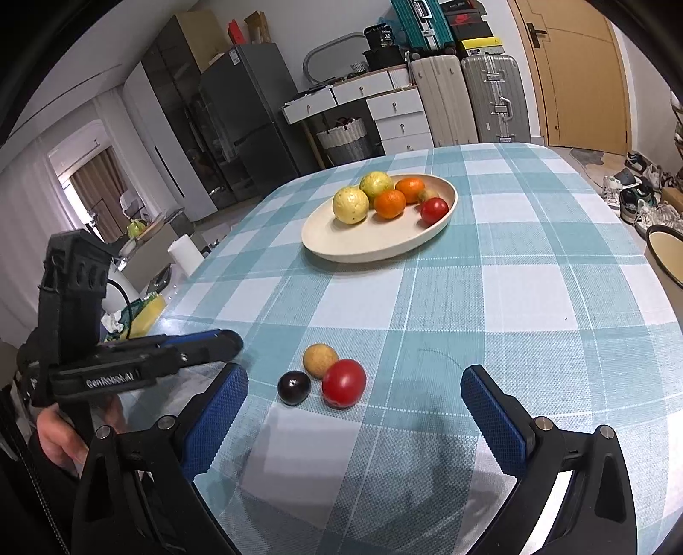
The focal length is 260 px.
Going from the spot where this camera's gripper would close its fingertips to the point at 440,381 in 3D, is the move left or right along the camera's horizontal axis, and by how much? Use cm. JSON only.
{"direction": "right", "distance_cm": 5.5}

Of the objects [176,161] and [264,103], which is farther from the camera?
[176,161]

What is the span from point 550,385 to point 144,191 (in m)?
3.611

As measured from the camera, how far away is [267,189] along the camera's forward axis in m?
2.057

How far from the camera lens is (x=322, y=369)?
176 millimetres

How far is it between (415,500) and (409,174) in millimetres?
373

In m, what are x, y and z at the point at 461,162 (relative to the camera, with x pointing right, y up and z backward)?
(0.192, 0.240, -0.397)

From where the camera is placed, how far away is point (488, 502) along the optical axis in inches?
3.64

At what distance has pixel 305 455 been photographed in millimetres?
148

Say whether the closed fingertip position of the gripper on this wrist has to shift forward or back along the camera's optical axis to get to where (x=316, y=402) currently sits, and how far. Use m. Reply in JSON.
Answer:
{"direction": "forward", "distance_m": 0.046}

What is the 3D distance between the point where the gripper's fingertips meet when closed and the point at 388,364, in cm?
5.7

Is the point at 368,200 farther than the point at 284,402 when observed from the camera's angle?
Yes

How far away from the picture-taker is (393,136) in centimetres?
145.7

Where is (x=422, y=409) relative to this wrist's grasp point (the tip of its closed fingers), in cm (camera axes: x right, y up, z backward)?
(4.1, -3.4, -1.9)

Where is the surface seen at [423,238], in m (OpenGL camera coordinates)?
(0.064, 0.054, -0.234)

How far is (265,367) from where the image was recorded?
0.709ft

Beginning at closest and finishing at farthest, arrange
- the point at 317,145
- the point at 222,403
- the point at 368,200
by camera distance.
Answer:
the point at 222,403, the point at 368,200, the point at 317,145

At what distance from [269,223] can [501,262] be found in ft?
1.336

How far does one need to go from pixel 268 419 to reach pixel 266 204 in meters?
0.528

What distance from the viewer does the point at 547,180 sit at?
277 millimetres

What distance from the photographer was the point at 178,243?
55.8cm

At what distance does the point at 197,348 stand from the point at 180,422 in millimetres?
111

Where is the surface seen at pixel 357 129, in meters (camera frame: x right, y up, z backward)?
(0.020, 1.129, -1.517)

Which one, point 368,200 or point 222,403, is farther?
point 368,200

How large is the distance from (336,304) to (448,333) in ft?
0.351

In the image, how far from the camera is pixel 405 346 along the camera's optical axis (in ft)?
0.612

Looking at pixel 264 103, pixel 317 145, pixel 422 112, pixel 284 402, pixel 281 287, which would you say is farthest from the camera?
pixel 317 145
